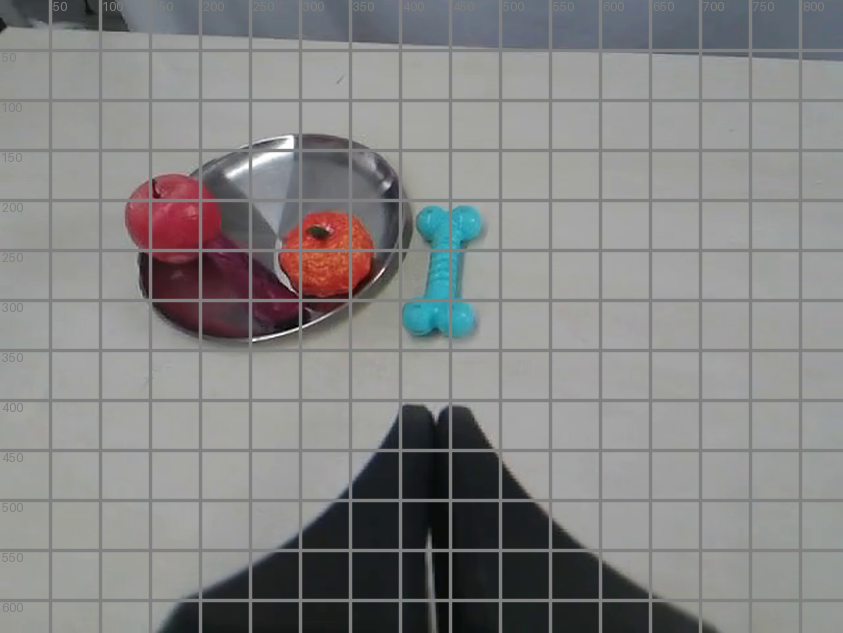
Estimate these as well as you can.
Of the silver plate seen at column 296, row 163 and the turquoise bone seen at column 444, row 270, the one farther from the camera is the silver plate.
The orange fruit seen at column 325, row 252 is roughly 8 centimetres across.
